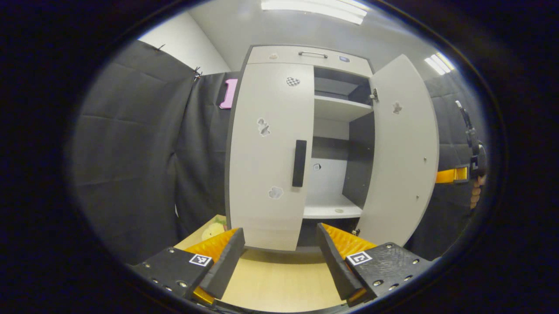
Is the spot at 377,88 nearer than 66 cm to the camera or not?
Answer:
Yes
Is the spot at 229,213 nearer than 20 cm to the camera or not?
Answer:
No
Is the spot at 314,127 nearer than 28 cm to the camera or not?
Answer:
No
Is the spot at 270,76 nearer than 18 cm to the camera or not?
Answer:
No
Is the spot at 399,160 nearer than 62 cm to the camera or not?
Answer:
Yes
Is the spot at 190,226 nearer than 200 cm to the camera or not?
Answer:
Yes
